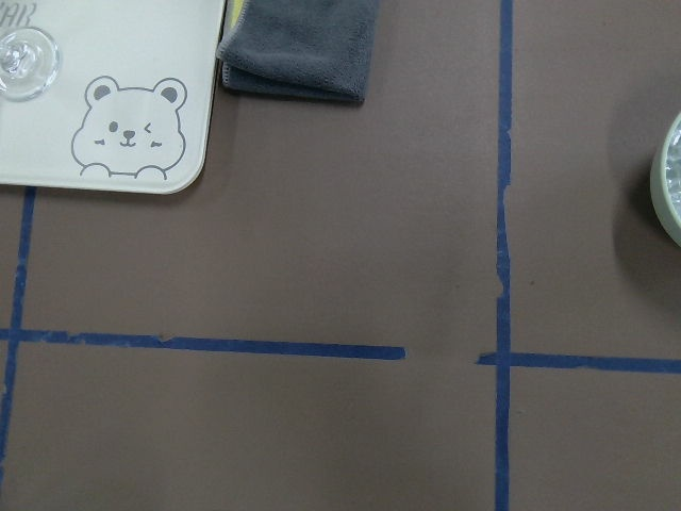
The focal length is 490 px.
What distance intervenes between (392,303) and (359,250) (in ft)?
0.161

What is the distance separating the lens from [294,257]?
0.394 m

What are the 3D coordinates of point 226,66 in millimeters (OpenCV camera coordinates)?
(-95, -154, 405)

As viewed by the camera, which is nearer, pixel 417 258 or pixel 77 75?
pixel 417 258

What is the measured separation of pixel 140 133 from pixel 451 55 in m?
0.268

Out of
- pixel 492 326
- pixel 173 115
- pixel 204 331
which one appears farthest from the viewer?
pixel 173 115

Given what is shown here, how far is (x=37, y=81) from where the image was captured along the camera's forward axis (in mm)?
436

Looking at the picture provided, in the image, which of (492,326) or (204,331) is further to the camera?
(204,331)

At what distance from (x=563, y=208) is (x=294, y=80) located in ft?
0.764

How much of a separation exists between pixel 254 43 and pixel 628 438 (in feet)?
1.353

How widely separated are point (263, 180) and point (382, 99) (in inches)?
4.65

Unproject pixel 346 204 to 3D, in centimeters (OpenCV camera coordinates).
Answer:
(0.4, -3.9, 39.5)

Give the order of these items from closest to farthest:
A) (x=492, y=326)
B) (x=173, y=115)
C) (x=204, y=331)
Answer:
(x=492, y=326) → (x=204, y=331) → (x=173, y=115)

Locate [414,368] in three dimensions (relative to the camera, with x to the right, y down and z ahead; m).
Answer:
(0.055, 0.087, 0.372)

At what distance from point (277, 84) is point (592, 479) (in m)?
0.382

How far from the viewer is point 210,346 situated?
392 mm

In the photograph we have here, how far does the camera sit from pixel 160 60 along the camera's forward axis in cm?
42.8

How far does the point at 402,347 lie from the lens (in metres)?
0.375

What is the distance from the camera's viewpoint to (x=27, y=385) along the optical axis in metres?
0.404

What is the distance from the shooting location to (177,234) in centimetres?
40.7

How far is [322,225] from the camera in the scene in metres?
0.395

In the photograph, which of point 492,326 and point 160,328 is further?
point 160,328

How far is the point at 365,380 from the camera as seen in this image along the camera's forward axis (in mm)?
375
